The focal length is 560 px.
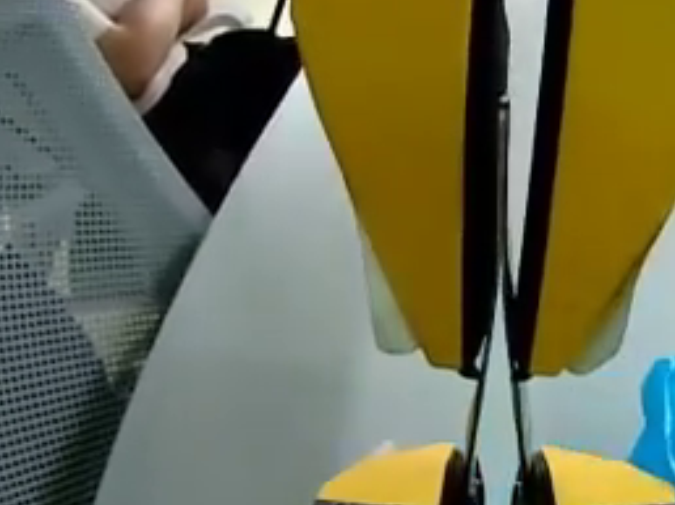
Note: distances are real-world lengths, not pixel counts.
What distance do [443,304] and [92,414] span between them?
218 mm

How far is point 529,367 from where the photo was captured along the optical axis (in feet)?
0.194

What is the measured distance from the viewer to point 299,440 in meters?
0.194

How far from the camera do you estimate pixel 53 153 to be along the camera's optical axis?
0.762ft

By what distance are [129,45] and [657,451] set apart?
728 millimetres

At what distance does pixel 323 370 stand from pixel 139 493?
0.089 meters

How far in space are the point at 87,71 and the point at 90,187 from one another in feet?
0.175

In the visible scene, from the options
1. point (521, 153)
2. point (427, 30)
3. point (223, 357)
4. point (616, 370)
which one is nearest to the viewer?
point (427, 30)

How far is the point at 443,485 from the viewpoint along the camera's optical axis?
0.090m

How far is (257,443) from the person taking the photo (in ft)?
0.640

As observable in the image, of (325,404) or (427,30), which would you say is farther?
(325,404)

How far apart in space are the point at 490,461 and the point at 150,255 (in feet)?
0.613

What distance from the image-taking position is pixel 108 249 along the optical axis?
252mm

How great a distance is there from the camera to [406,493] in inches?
3.46

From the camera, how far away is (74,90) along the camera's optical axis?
235 mm

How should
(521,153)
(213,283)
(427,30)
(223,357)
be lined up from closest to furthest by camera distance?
(427,30) → (223,357) → (213,283) → (521,153)

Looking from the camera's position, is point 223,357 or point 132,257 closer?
point 223,357

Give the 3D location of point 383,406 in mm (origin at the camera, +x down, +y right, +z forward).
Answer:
(57, 15, 198)

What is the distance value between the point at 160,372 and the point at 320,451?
0.259ft

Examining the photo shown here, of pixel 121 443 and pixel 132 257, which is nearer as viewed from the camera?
pixel 121 443

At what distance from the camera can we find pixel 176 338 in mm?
236

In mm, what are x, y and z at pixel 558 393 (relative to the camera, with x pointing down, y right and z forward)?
(54, 78, 187)

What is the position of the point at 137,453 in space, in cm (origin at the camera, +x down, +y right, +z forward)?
(7.7, -8.2, 19.7)
